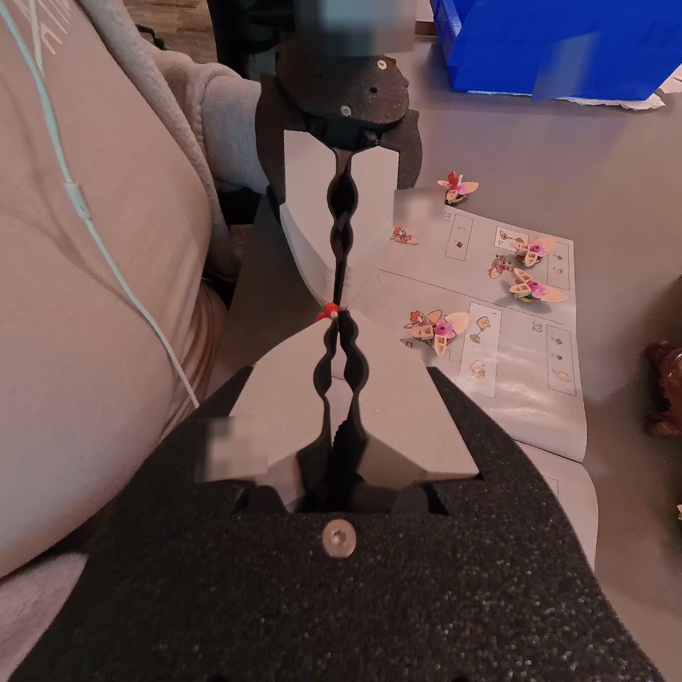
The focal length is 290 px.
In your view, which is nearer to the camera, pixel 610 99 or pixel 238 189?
pixel 238 189

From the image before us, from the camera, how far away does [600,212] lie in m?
0.282

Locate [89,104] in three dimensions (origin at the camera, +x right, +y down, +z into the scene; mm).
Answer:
(-127, -120, 145)

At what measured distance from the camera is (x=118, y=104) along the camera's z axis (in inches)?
6.34

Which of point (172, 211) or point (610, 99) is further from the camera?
point (610, 99)

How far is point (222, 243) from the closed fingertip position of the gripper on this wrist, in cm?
17.0

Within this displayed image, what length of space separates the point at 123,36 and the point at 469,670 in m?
0.273

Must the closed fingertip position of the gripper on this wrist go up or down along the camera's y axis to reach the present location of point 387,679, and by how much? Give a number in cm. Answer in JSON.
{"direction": "down", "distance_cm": 5.3}

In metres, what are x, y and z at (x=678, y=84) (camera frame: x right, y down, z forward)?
(0.473, -0.360, 0.400)

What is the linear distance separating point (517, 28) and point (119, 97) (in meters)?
0.418

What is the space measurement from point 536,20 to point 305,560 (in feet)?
1.705

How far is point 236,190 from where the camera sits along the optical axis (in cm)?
28.2

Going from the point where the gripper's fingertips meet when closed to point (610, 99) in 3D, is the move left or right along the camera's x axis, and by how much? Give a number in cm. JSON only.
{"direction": "right", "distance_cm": 36.3}

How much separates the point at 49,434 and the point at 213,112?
0.832 feet

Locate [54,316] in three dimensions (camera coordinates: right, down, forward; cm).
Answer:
(-10.0, -0.9, 10.0)

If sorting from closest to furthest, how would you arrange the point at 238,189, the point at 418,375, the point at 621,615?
the point at 418,375 < the point at 621,615 < the point at 238,189

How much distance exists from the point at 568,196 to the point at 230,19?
827mm

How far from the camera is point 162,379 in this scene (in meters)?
0.142

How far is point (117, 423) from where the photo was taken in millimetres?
117

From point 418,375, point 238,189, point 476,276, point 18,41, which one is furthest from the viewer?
point 238,189

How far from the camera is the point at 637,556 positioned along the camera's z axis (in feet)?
0.500

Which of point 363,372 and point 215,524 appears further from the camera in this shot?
point 363,372

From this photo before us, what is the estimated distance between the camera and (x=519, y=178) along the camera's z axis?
302mm

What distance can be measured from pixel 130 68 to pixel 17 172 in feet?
0.347

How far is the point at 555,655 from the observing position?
1.50 inches

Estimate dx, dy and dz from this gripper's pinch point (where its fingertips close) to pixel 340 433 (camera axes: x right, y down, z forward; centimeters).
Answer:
(0.1, 6.7, 3.1)

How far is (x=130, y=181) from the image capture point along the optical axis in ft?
0.511
